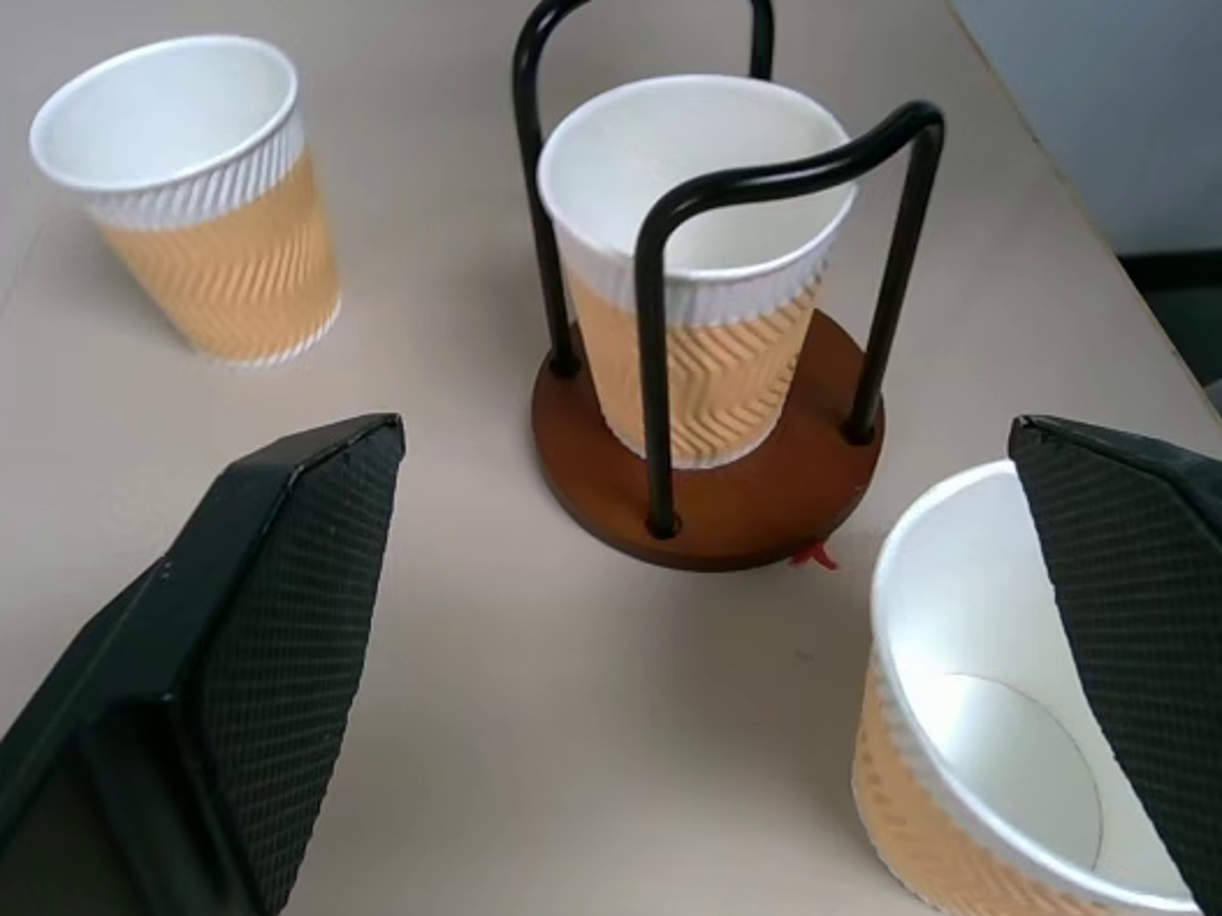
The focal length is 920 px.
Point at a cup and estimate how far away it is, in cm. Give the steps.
Pixel: (179, 137)
Endpoints: (116, 58), (336, 313)
Size in the image = sqrt((336 - 116)**2 + (313 - 58)**2) = 337 px
Physical size ~ 10.0 cm
Distance from the camera = focal length * physical size / size in the image = 920 * 10.0 / 337 = 27.3 cm
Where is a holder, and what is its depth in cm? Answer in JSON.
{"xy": [761, 509], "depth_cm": 25.3}
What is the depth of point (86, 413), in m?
0.296
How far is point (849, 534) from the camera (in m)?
0.256
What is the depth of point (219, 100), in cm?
28.3
